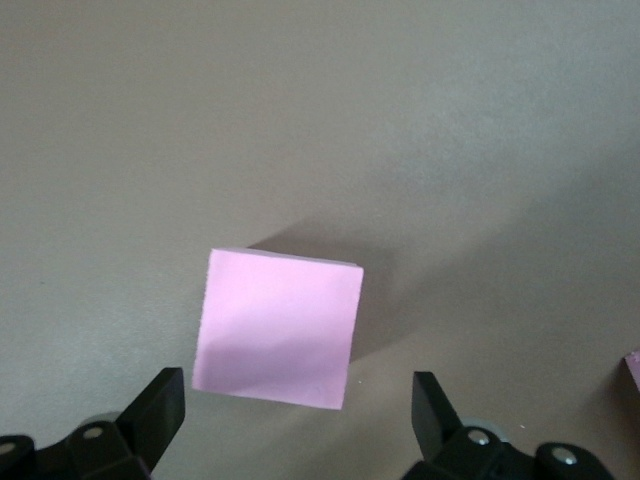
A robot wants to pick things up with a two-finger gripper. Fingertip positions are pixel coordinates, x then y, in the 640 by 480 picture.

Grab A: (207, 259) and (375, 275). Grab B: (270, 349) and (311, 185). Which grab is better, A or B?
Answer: A

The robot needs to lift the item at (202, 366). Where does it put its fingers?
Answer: [[198, 305], [373, 327]]

